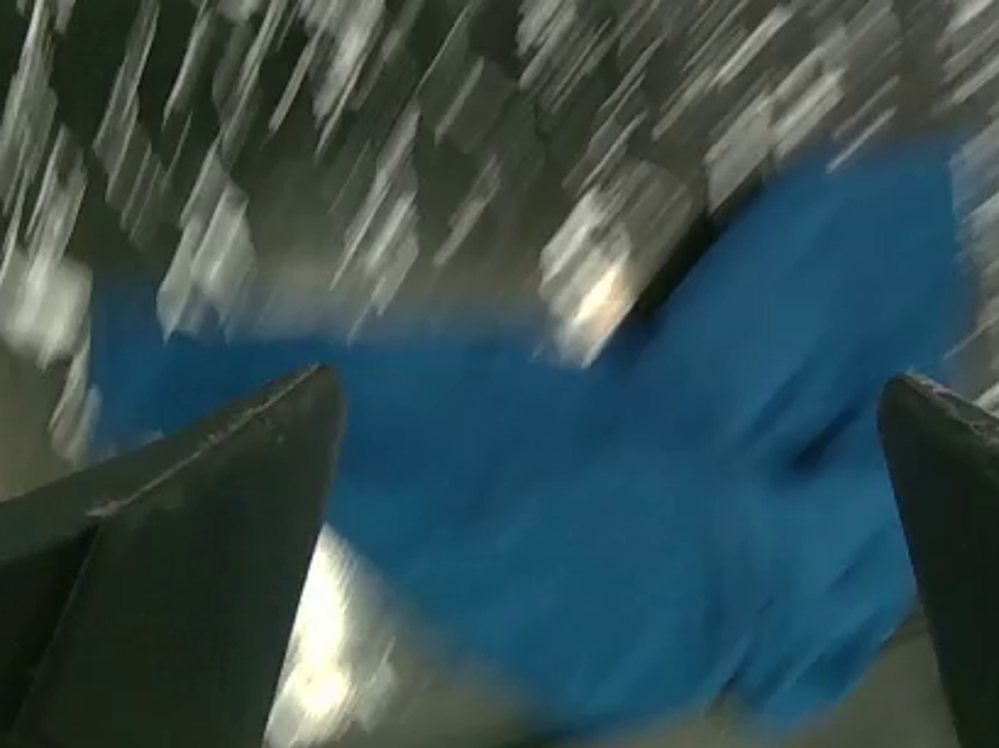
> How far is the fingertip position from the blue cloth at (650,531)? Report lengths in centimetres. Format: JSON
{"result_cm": 30.3}
